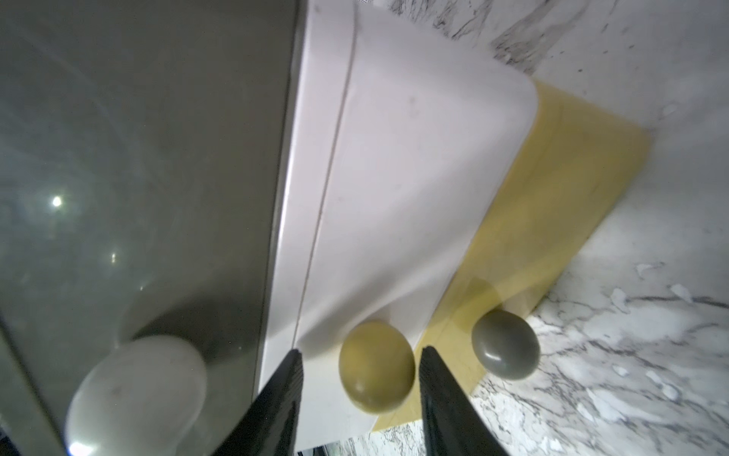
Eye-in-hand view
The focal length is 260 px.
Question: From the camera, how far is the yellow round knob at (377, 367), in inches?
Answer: 3.3 inches.

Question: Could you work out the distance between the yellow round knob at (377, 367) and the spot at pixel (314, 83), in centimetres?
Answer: 7.9 centimetres.

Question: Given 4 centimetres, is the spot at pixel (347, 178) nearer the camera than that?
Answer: No.

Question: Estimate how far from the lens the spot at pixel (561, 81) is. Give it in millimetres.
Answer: 139 millimetres.

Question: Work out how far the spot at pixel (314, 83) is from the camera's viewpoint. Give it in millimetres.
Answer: 53 millimetres.

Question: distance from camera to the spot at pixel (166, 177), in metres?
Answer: 0.055 metres.

